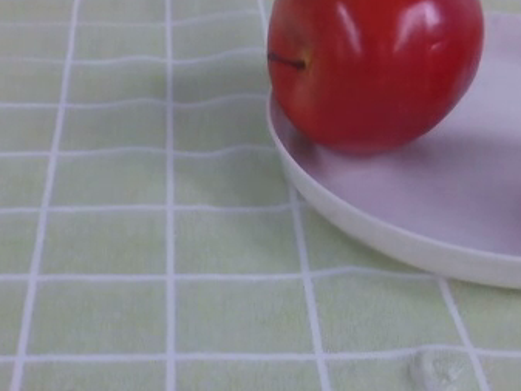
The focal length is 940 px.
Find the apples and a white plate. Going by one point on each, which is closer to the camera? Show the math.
Apples: pixel (376, 36), depth ~ 32.7 cm
White plate: pixel (461, 190), depth ~ 36.2 cm
Depths: 32.7 < 36.2
Closer: apples
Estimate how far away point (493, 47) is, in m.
0.437
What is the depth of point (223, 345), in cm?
30.1
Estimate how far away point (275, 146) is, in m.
0.358
